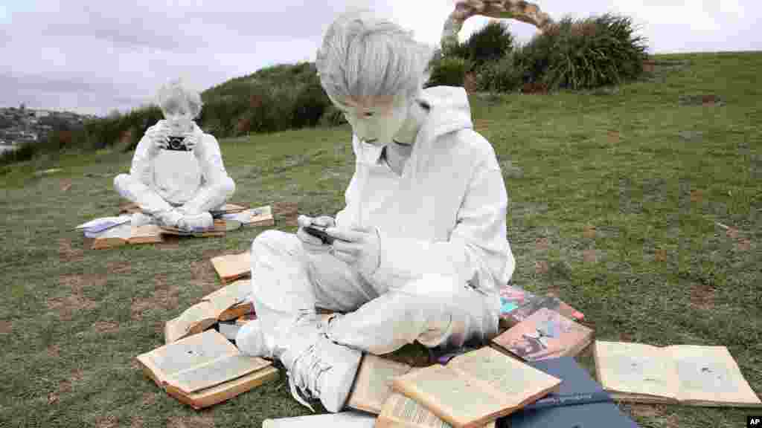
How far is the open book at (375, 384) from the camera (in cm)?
201.4
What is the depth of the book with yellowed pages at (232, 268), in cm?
377.9
